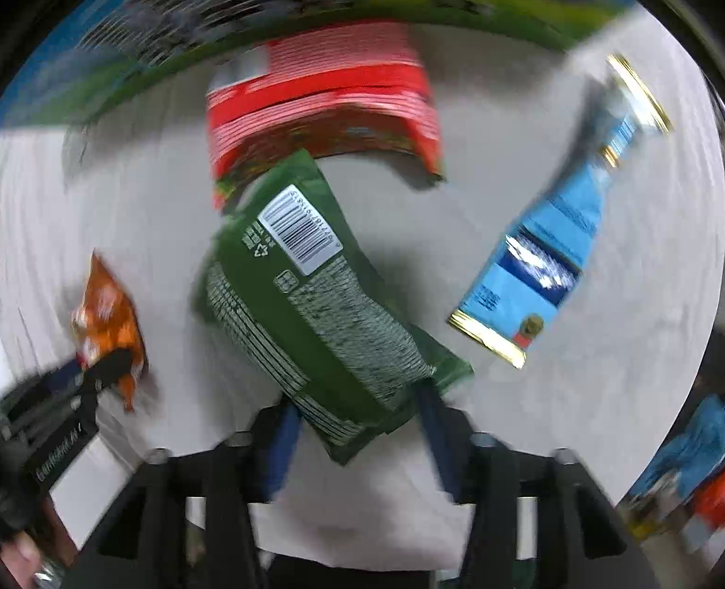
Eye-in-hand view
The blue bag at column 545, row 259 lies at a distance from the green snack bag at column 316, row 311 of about 9.2cm.
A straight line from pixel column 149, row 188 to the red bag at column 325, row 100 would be 10.6cm long.
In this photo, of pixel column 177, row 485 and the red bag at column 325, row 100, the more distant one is the red bag at column 325, row 100.
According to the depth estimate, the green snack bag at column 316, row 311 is 9.0cm from the camera.
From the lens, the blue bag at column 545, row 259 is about 10.1cm away.
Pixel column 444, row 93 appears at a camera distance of 8.9cm.
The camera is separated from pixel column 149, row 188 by 11.4cm.
